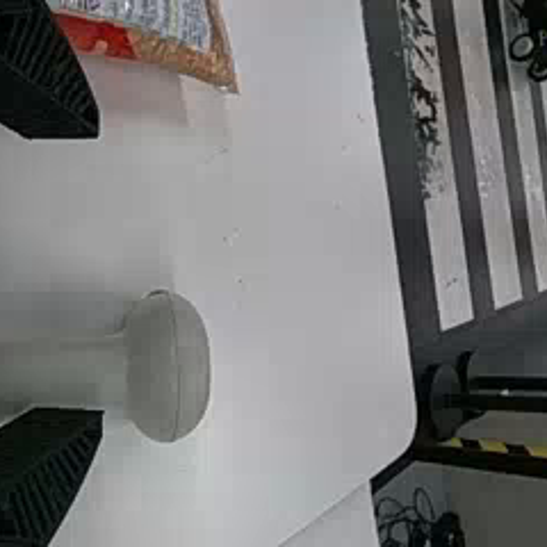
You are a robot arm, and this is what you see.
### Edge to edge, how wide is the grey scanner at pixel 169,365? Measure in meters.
The grey scanner at pixel 169,365 has a width of 0.033 metres.

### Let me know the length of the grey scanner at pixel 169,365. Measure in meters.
The overall length of the grey scanner at pixel 169,365 works out to 0.063 metres.

